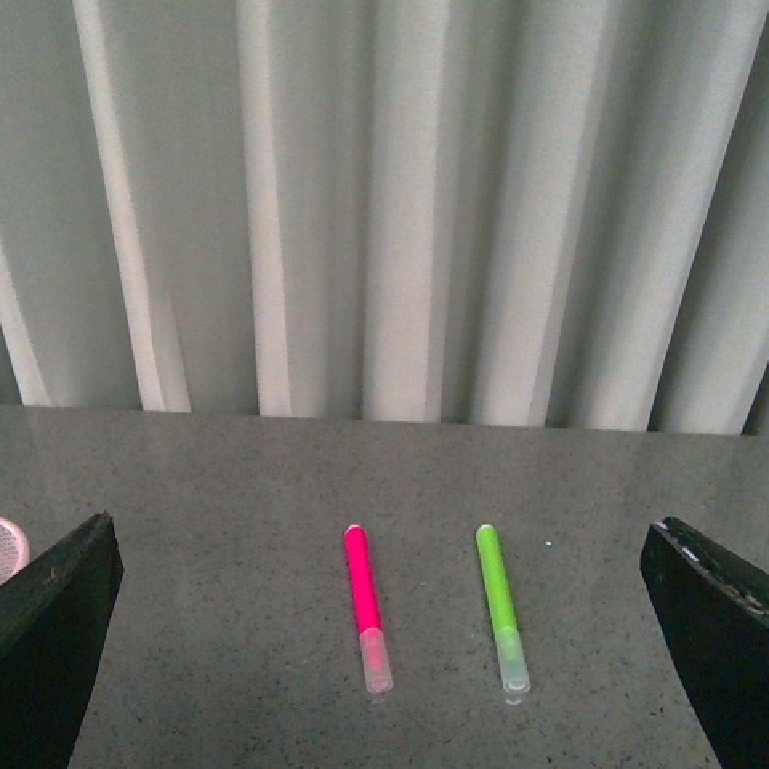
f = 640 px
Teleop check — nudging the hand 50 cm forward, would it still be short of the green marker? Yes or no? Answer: No.
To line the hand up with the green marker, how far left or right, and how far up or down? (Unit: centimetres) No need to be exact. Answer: 11 cm right and 26 cm down in the gripper's own frame.
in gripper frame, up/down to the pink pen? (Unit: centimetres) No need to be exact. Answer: Approximately 26 cm down.
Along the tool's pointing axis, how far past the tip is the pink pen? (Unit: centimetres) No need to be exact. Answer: Estimated 24 cm.
